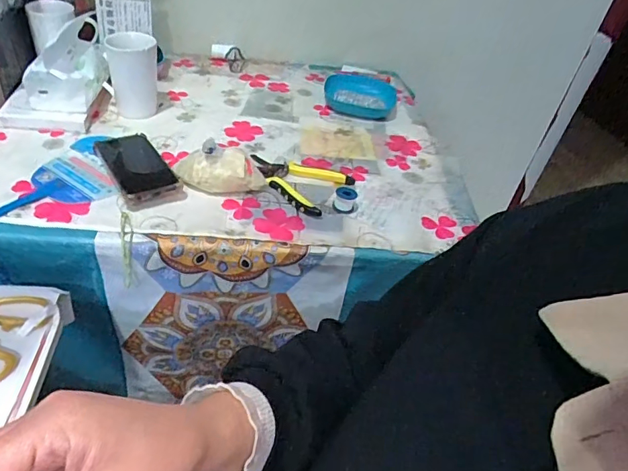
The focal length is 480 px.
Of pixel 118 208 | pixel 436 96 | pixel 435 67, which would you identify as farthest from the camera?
pixel 436 96

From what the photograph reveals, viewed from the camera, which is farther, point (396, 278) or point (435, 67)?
point (435, 67)

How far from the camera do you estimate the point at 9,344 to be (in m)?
0.46

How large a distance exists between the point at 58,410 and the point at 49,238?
408mm

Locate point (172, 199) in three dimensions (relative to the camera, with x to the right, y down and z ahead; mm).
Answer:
(-192, -49, 637)

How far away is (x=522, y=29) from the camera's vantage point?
4.449 ft

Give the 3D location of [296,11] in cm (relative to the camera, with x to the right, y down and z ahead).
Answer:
(-3.9, -50.0, 106.9)

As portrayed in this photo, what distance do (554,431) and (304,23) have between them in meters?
1.12

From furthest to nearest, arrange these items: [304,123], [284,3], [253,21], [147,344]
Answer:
[253,21], [284,3], [304,123], [147,344]

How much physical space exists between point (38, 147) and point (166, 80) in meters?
0.30

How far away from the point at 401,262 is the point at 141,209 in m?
0.34

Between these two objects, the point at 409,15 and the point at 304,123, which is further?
the point at 409,15

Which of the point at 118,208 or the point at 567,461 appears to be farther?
the point at 118,208

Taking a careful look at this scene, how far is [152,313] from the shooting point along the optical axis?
2.136 feet

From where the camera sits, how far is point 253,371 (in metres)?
0.34

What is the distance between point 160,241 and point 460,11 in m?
0.98

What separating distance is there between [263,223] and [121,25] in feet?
1.58

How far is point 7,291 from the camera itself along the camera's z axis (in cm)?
51.0

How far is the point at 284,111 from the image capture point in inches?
34.52

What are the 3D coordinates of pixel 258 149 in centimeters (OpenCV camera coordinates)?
(-8.9, -13.8, 76.3)

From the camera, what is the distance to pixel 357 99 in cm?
94.0

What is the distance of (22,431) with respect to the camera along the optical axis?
0.20m

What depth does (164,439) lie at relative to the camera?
0.23 m
